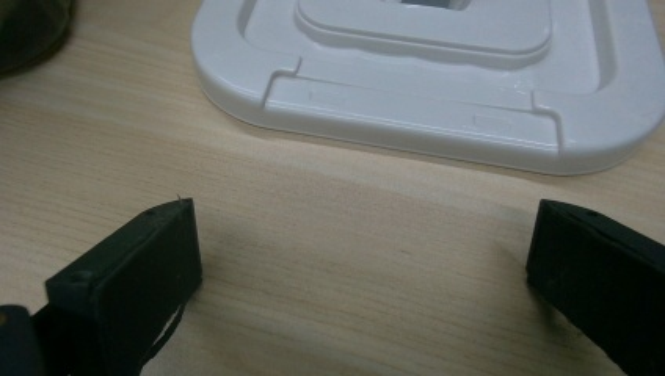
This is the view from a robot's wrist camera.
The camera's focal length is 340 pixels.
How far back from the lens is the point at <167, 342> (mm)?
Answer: 90 mm or so.
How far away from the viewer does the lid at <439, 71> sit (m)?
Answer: The camera is 0.127 m from the lid at <439, 71>.
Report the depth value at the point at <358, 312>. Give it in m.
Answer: About 0.094 m from the camera.
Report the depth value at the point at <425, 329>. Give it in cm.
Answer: The depth is 9.2 cm.
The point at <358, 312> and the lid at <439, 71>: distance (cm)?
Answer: Approximately 9.1 cm.
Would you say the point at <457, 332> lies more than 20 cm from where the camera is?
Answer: no
